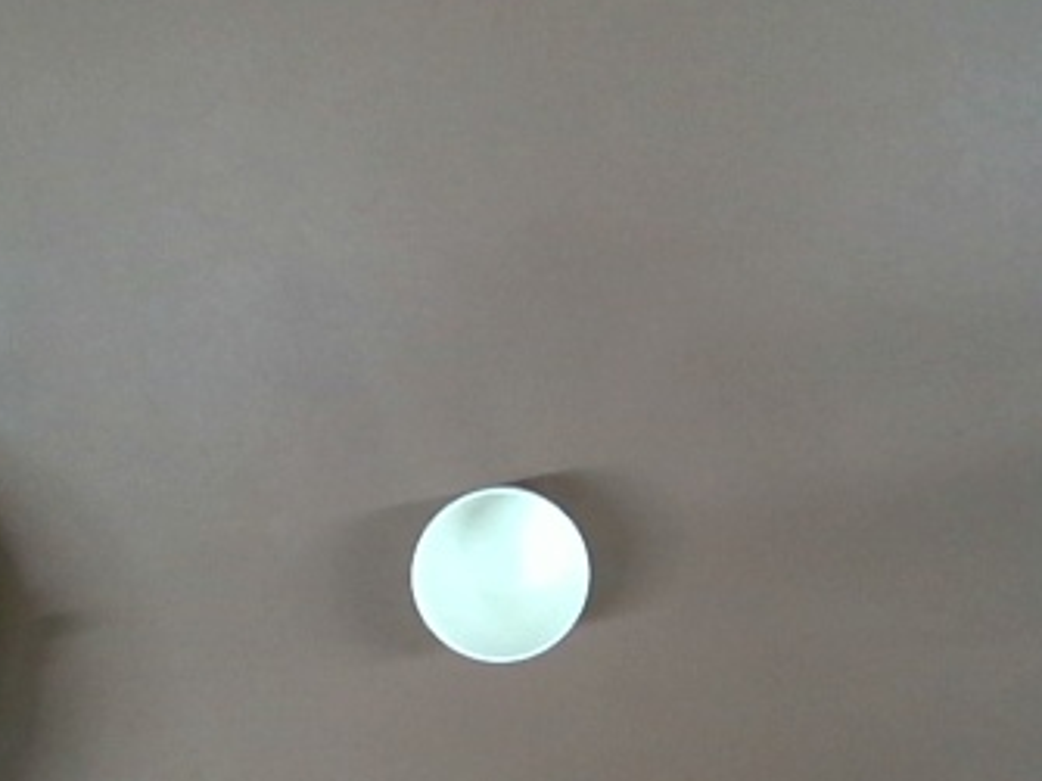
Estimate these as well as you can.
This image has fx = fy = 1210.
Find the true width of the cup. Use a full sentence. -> To grasp the cup, the gripper must open about 3.1 inches.
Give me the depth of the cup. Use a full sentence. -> Seen from the camera, the cup lies at a depth of 22.3 inches.
